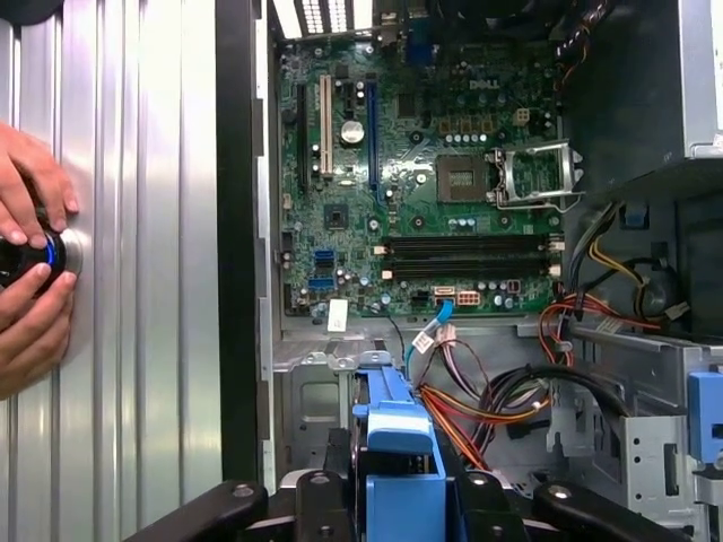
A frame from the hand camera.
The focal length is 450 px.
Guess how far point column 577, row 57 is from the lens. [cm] I'd estimate 36.7 cm.
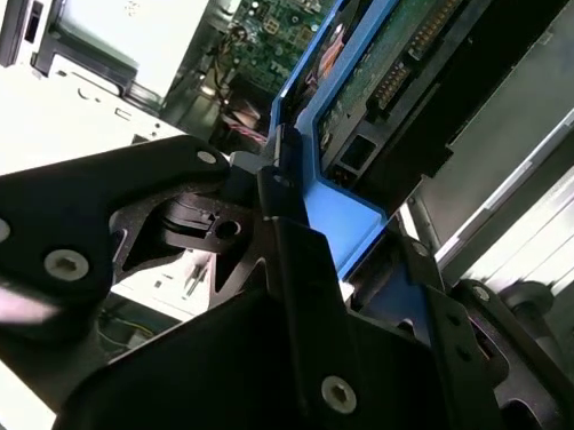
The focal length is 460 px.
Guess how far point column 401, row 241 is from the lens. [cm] I'd estimate 12.8 cm.
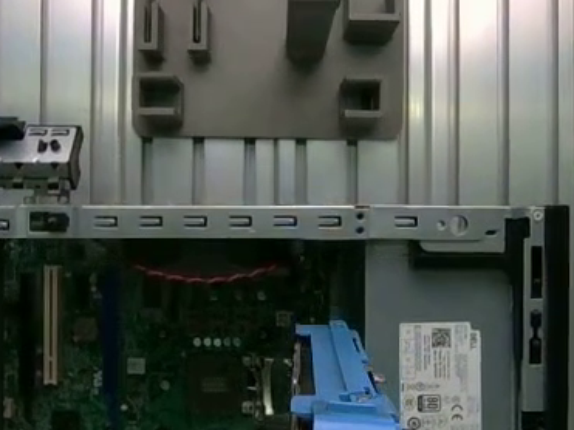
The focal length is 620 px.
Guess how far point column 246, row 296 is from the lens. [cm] I'd estimate 45.7 cm.
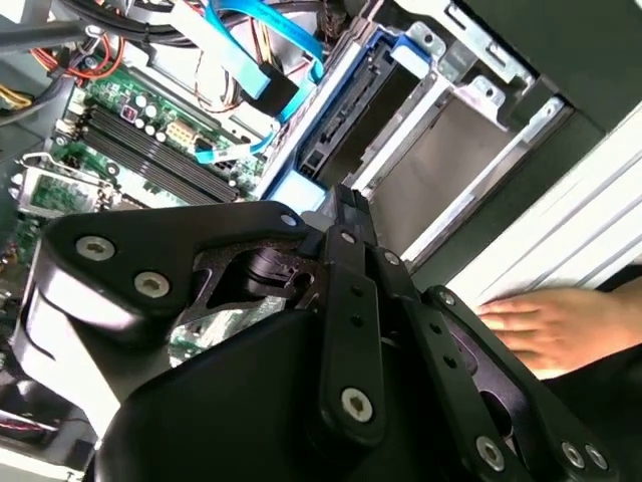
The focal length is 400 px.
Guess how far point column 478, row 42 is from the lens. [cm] I'd estimate 15.2 cm.
